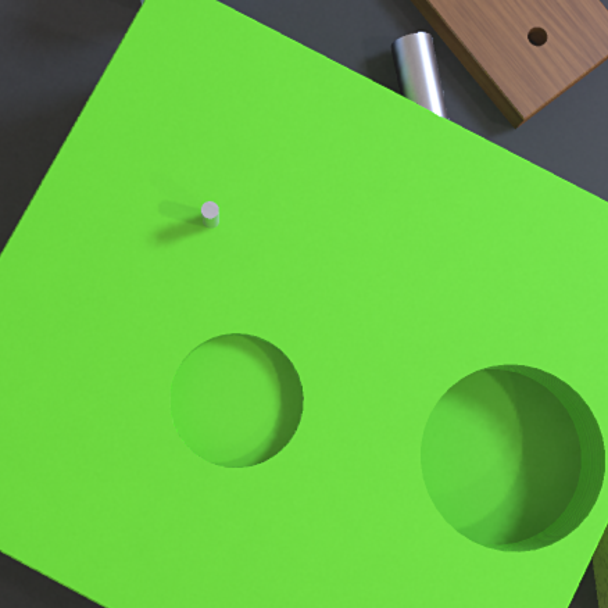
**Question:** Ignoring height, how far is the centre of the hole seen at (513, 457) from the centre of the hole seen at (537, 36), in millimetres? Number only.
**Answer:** 145

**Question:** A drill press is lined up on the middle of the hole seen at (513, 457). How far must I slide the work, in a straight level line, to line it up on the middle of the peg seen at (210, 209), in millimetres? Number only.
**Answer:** 102

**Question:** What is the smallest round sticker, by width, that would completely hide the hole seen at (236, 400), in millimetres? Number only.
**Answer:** 36

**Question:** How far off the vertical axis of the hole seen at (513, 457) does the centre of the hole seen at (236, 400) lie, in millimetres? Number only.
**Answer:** 75

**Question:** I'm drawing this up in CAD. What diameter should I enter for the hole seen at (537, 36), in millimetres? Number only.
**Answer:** 7

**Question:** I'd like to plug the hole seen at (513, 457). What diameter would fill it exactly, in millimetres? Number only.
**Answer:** 49

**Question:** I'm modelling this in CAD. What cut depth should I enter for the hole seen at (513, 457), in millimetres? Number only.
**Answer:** 18

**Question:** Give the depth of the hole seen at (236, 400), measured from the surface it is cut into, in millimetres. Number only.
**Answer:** 6

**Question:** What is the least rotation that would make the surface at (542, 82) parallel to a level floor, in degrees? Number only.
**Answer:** 0

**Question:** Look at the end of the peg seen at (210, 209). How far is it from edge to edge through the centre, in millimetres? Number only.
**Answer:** 5

